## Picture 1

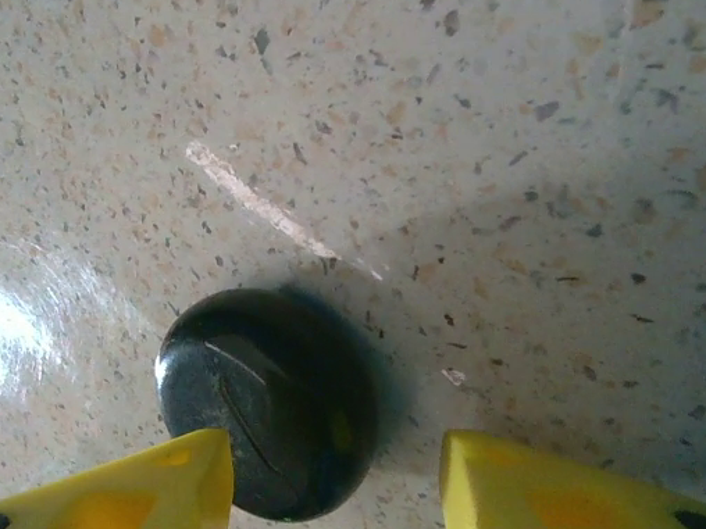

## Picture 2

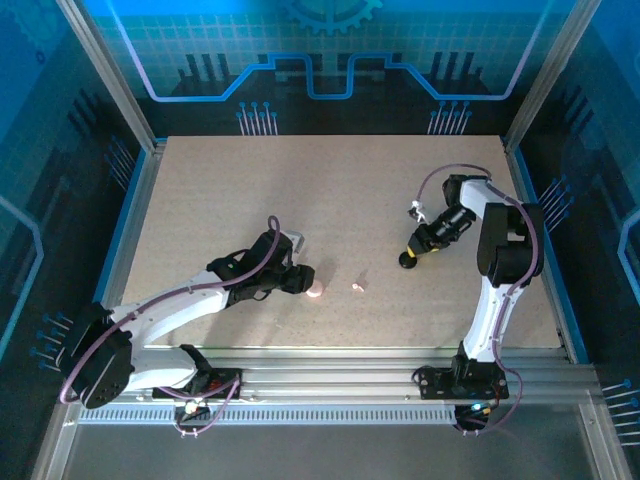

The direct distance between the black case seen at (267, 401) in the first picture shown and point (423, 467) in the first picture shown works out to 3.6 centimeters.
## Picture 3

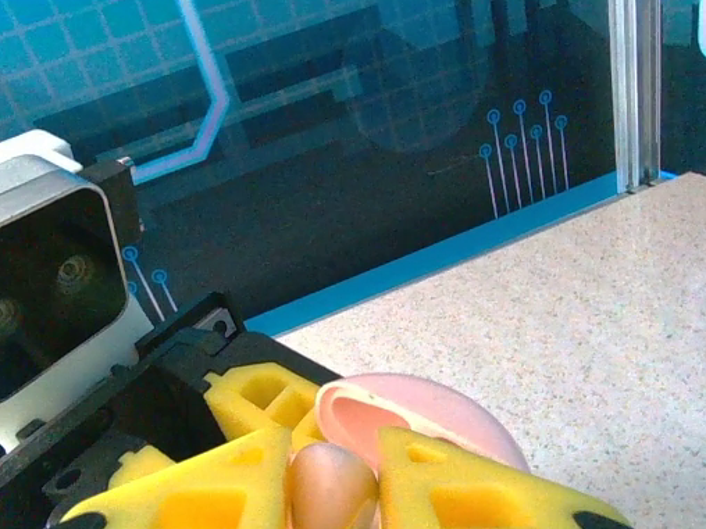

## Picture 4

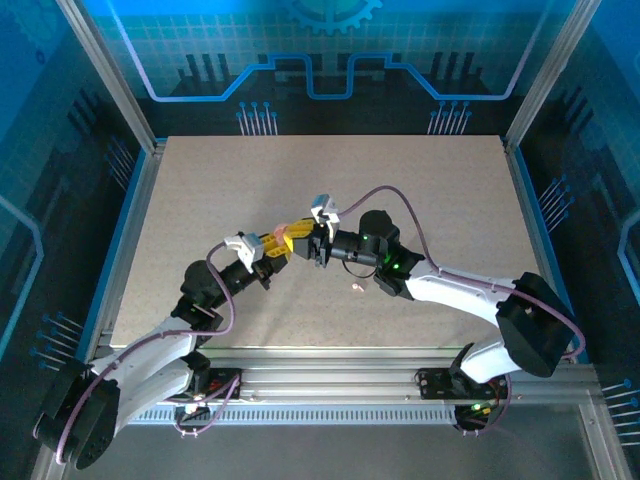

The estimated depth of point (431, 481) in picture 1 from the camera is 11.0 centimeters.
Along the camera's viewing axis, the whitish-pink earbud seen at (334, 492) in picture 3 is 8.0 centimeters out.
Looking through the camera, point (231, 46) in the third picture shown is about 55.3 centimeters away.
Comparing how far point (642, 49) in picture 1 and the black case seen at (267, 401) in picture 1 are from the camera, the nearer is point (642, 49) in picture 1.
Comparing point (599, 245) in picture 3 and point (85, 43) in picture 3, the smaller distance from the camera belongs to point (85, 43) in picture 3.
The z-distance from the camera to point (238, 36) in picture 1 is 9.9 centimeters.
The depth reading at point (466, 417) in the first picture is 10.1 centimeters.
